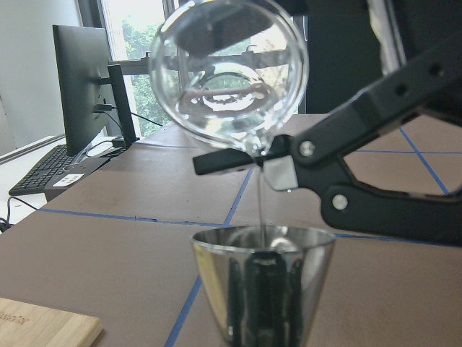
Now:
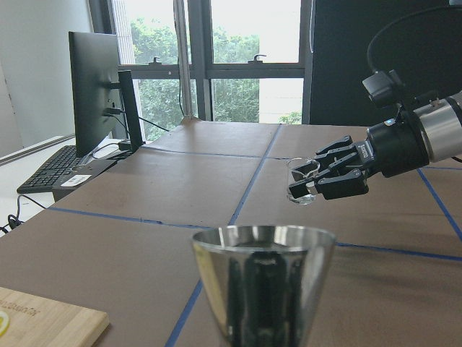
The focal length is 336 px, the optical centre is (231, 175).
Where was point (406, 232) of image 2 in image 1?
hidden
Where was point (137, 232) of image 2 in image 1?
[131, 231]
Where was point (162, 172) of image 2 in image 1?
[157, 168]
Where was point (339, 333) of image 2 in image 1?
[346, 330]
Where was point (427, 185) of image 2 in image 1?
[430, 171]
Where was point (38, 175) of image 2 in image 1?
[30, 176]
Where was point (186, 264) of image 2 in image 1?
[183, 263]
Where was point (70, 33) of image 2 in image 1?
[54, 26]
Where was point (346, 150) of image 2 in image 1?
moved
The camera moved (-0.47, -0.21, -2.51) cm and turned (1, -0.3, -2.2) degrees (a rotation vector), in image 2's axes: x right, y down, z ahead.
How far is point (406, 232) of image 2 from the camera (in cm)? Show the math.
Same point in image 1: hidden, so can't triangulate
Depth by eye ~ 59.4 cm
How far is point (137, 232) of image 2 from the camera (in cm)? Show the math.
Same point in image 1: (131, 231)
Lens distortion: small
Without the rotation = (131, 231) rotated by (-1, 0.3, 2.2) degrees = (130, 233)
Parallax in x = 130 - 137 = -7 px, too small to triangulate
Depth by eye ~ 62.0 cm
